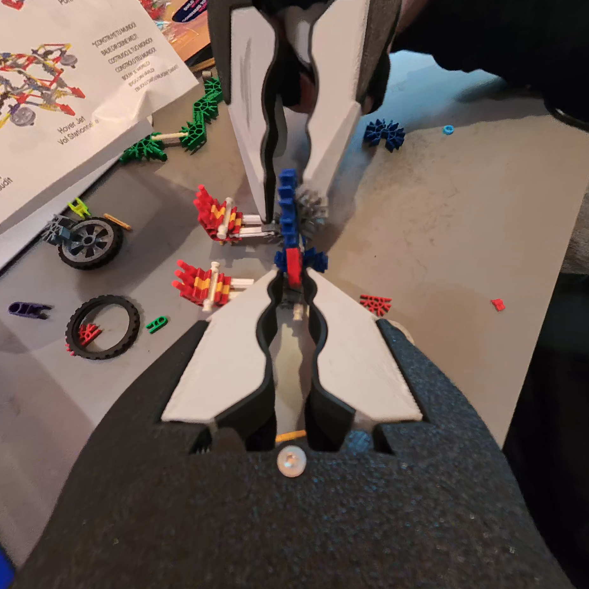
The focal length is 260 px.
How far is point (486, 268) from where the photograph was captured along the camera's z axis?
0.20m

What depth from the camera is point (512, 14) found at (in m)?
0.20

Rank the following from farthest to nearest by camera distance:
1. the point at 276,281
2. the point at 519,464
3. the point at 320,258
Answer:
the point at 519,464 > the point at 320,258 > the point at 276,281

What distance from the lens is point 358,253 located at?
20.5 cm

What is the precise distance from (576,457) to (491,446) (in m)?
0.27

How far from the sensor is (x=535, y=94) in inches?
10.79

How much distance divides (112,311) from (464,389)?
0.830 feet

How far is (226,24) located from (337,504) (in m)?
0.20

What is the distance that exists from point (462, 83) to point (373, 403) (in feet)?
1.23

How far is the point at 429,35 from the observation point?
0.21 meters

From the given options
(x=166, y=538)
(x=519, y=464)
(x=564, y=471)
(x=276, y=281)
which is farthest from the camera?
(x=519, y=464)

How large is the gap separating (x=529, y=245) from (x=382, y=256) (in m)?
0.12

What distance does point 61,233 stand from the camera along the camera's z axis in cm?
19.2

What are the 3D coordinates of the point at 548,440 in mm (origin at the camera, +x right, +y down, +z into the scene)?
(236, 135, 232)

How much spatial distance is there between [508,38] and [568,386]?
31.0 centimetres

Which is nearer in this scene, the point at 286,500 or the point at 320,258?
the point at 286,500

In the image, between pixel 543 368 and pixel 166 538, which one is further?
pixel 543 368

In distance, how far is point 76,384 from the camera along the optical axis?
170 mm

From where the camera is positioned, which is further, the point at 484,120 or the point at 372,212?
the point at 484,120

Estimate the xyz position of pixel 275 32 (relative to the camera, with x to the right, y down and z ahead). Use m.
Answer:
(-0.009, -0.129, 0.127)

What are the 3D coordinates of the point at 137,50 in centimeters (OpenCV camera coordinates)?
(-8.2, -12.8, 13.7)

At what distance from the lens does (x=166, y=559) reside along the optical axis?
3.9 centimetres

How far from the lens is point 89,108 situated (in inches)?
5.04
